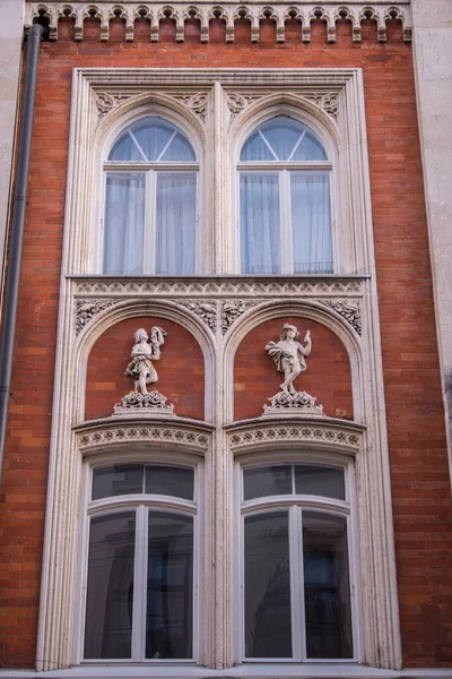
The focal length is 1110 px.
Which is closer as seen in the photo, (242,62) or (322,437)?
(322,437)

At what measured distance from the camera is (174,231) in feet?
51.6

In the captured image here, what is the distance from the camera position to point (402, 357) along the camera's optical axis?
560 inches

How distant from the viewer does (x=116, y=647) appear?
12844 millimetres

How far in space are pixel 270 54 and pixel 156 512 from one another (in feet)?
23.4

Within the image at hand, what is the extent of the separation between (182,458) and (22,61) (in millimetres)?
6472

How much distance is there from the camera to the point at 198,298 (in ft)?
48.1

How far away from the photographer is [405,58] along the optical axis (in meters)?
16.4

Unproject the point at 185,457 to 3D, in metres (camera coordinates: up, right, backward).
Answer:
(-1.47, -0.50, -13.84)

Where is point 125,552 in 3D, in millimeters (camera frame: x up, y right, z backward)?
(-2557, -1200, -13328)

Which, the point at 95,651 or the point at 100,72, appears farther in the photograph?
the point at 100,72

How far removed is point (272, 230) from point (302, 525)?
4445mm

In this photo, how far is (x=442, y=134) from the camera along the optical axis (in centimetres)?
1538

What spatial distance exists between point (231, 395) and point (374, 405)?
1805mm

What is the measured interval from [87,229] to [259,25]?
13.7ft

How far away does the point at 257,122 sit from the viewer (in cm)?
1645

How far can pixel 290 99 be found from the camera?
53.6 feet

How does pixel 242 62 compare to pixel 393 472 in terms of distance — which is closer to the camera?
pixel 393 472

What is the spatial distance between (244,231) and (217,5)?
365 cm

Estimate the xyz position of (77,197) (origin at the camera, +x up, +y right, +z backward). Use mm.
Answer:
(1963, -2057, -15367)

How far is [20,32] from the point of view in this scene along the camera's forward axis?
53.3 feet
